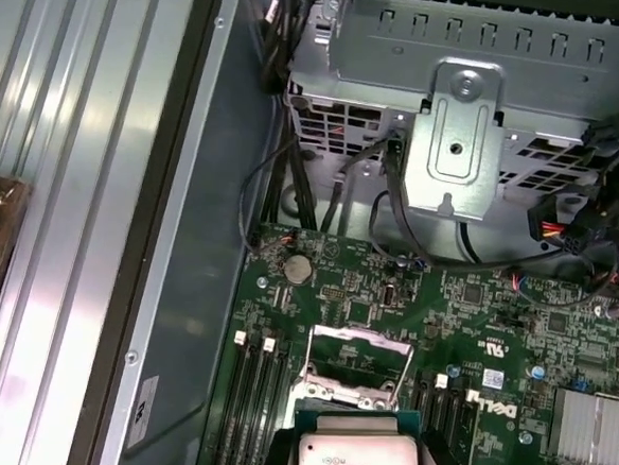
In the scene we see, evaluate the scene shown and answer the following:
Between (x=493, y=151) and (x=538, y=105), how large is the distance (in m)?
0.03

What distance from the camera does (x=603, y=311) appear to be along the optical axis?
27.9 cm

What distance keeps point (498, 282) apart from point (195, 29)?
0.24 metres

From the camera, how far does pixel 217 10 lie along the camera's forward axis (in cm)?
17.1

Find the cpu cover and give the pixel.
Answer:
(358, 338)

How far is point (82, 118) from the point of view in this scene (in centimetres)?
31.1

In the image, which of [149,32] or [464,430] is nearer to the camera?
[464,430]

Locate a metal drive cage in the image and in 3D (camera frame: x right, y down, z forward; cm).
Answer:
[457, 145], at (7.3, -4.3, 20.9)

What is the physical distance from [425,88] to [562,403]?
21.8 centimetres

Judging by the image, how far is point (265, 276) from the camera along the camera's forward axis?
0.29 m

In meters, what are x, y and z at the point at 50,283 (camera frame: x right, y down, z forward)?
(-0.189, 0.037, 0.299)

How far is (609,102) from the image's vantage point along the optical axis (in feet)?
0.68

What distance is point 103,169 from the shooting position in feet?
1.02

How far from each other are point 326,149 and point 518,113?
115 mm

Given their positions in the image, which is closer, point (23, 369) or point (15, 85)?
point (23, 369)

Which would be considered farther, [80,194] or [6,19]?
[6,19]

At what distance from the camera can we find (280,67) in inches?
8.74

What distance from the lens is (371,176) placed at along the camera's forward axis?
308mm

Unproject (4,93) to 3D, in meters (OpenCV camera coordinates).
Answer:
(-0.238, -0.108, 0.323)
